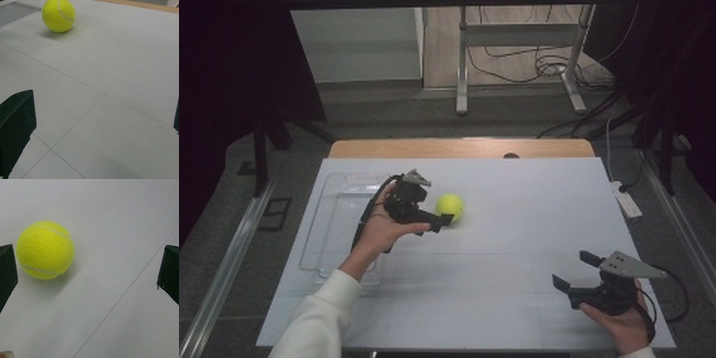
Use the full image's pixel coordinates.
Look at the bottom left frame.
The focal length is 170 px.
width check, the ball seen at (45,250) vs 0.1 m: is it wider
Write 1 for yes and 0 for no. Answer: 0
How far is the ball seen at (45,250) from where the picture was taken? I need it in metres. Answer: 0.161 m or so.
